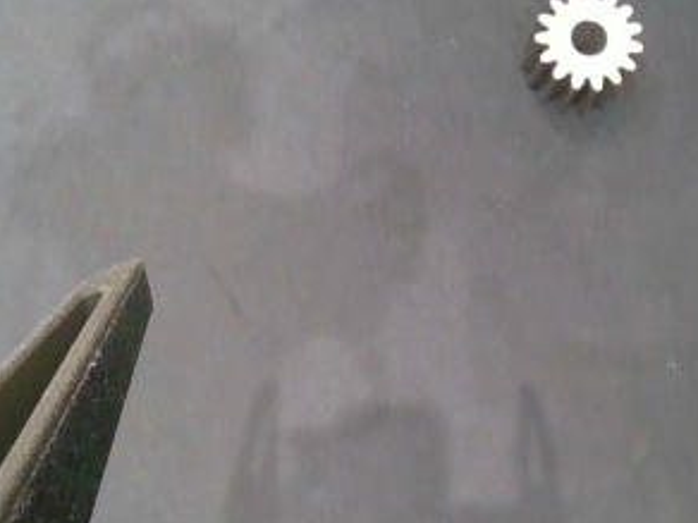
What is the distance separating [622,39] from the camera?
1.000ft

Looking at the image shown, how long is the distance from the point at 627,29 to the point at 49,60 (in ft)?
0.766

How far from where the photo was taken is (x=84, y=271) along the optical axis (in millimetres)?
315

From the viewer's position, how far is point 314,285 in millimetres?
315

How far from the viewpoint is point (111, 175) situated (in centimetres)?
32.1

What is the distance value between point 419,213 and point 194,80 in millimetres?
108

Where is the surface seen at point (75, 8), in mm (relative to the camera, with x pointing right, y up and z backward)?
(-113, 105, -332)

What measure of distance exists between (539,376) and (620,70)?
0.125m

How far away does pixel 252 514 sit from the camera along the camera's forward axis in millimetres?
301

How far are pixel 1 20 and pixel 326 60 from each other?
5.32 inches

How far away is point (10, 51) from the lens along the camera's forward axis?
0.329m

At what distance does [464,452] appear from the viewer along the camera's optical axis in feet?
0.998

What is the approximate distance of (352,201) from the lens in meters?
0.320

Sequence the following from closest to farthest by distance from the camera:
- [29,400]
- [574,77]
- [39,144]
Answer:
[29,400], [574,77], [39,144]

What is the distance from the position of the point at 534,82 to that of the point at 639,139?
1.98 inches

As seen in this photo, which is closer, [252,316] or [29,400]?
[29,400]

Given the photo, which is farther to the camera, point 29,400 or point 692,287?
point 692,287

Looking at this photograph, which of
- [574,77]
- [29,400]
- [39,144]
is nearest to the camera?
[29,400]

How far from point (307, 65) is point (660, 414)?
0.669 ft

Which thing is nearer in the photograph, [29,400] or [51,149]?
[29,400]

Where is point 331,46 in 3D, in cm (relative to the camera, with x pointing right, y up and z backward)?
(-0.7, 8.9, -33.0)

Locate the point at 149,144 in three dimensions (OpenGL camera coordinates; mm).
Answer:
(-81, 47, -323)

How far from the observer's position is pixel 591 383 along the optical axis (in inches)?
12.15
